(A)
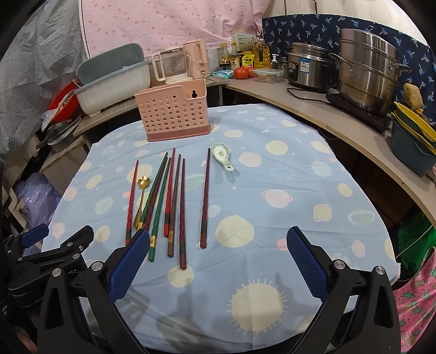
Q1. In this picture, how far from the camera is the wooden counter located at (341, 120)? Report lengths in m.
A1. Approximately 0.427 m

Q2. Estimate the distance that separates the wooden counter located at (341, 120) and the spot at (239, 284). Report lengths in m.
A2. Approximately 0.566 m

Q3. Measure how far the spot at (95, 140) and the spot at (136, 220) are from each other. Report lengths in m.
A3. Approximately 0.672 m

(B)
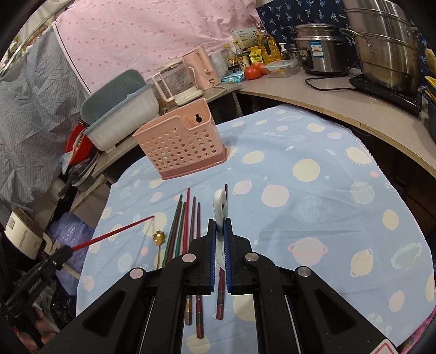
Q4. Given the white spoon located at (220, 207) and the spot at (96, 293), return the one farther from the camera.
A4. The spot at (96, 293)

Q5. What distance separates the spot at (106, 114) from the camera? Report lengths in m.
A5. Approximately 0.579 m

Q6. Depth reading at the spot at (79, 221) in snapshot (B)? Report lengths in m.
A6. Approximately 0.778 m

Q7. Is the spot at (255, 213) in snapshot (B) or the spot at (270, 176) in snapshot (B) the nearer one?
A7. The spot at (255, 213) in snapshot (B)

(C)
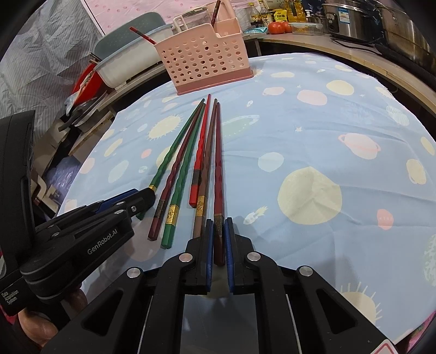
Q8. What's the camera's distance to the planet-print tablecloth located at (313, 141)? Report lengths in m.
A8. Approximately 0.149 m

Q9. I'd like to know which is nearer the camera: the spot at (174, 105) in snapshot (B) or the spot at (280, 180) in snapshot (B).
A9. The spot at (280, 180) in snapshot (B)

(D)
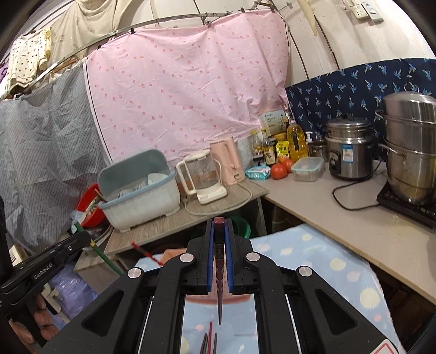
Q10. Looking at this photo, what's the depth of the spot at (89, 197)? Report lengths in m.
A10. Approximately 0.841 m

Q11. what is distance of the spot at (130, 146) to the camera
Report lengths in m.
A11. Approximately 0.850 m

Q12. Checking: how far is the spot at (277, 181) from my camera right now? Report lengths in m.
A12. Approximately 0.842 m

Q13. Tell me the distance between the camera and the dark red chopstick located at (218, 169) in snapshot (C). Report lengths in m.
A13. Approximately 0.162 m

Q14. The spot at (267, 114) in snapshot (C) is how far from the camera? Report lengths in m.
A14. Approximately 0.199 m

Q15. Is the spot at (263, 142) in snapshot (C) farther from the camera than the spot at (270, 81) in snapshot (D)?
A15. No

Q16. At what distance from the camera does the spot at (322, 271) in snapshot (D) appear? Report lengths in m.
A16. Approximately 0.327 m

